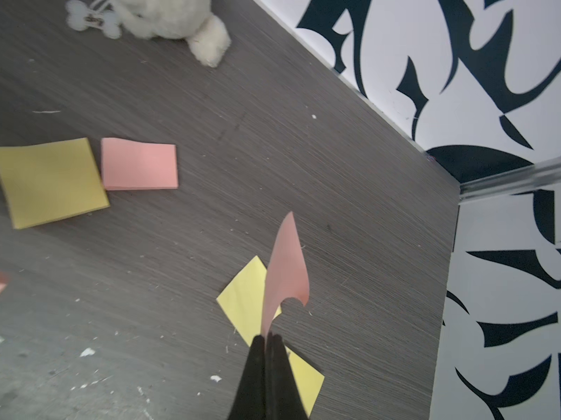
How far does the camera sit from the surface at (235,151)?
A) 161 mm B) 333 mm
B
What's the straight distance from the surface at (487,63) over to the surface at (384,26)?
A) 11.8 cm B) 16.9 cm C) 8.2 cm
B
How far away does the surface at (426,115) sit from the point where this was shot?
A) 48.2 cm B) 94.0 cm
A
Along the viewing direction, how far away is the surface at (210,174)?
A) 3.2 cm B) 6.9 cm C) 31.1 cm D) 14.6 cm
C
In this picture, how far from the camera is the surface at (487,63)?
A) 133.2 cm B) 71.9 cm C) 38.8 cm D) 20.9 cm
C
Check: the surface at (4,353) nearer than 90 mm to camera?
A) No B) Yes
A
